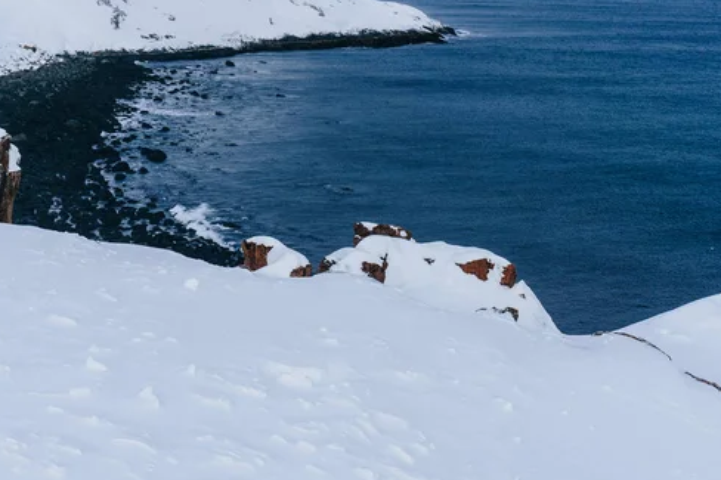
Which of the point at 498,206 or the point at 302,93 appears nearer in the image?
the point at 498,206

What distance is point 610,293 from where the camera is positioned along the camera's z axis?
2886cm

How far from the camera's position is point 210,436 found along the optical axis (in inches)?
416

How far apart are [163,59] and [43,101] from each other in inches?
795

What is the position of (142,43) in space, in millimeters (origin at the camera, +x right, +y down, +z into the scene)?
(-15309, -13804, 65734)

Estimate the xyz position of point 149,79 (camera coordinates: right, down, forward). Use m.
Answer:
(-12.91, -9.88, 57.37)

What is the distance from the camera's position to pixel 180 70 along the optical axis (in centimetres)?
6202

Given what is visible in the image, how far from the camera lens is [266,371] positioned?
12.5 m

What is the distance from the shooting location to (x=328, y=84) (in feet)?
201

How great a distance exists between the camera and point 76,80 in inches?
2075

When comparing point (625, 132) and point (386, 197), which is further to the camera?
point (625, 132)

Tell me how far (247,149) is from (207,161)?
121 inches

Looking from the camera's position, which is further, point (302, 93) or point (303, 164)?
point (302, 93)

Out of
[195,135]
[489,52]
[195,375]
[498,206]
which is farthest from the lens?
[489,52]

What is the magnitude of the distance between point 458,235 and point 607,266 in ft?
17.3

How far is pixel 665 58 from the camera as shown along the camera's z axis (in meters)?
75.8

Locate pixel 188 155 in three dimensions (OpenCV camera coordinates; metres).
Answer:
(-7.57, -3.70, 41.09)

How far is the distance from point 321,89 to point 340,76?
577 cm

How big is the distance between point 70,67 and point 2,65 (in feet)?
16.1

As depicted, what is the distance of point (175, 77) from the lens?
5913 centimetres

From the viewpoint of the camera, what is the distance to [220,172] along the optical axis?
39021 millimetres

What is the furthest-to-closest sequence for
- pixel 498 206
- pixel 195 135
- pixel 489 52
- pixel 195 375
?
1. pixel 489 52
2. pixel 195 135
3. pixel 498 206
4. pixel 195 375

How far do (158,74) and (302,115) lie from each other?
12625mm
